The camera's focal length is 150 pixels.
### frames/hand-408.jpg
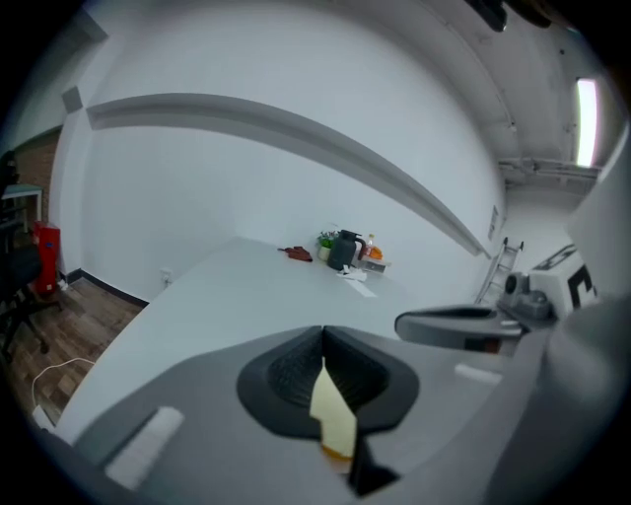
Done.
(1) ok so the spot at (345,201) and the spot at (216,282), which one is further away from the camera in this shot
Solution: the spot at (345,201)
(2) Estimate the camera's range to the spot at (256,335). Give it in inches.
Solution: about 9 inches
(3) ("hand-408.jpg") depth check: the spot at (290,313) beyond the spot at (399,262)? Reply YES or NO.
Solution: NO
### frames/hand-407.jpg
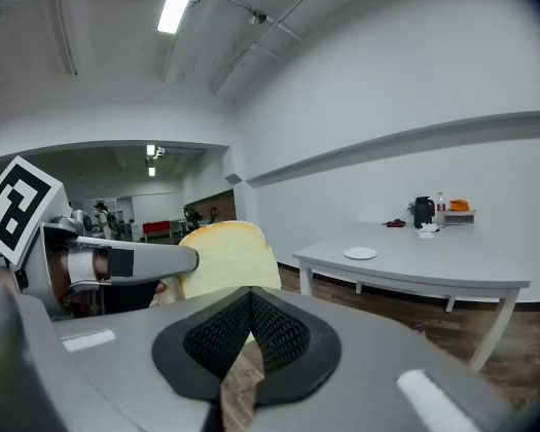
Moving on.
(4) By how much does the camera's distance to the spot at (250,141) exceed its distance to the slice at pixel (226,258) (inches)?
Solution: about 78 inches
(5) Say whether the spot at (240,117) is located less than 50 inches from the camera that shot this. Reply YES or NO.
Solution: NO
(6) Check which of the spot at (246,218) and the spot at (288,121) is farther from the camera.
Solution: the spot at (246,218)
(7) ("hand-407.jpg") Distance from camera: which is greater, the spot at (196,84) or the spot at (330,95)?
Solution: the spot at (196,84)
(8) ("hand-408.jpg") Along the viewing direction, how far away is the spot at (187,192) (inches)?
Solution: about 25 inches
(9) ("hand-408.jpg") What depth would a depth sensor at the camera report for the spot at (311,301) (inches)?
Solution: about 16 inches
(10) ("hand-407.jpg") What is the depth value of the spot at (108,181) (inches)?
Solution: about 147 inches
